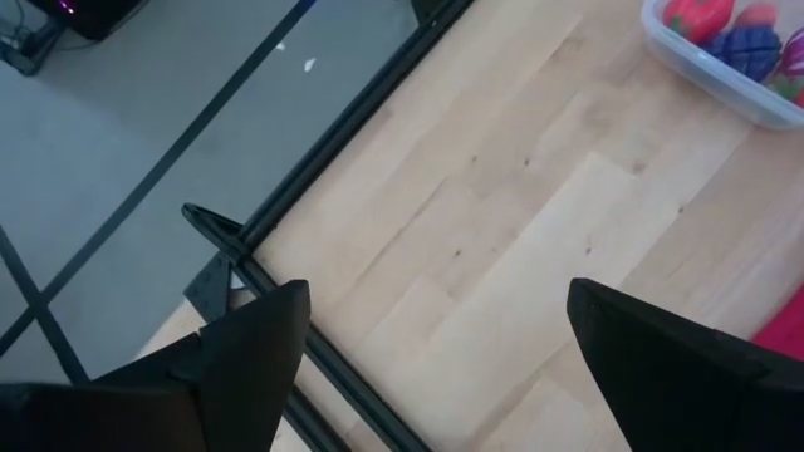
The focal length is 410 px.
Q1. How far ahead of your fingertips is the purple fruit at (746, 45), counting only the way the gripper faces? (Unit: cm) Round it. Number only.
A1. 26

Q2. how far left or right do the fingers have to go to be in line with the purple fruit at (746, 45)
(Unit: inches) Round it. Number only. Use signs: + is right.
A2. 10

